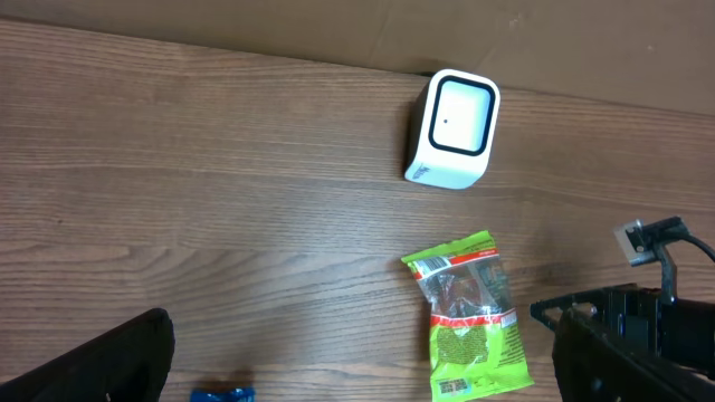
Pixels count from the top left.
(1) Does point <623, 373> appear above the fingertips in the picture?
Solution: No
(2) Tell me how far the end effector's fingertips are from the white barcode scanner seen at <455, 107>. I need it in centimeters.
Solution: Roughly 36.9 centimeters
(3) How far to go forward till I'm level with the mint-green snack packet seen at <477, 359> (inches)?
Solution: Roughly 7.9 inches
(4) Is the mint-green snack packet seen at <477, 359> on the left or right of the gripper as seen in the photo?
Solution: Right
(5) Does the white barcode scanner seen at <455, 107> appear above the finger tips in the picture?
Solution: Yes
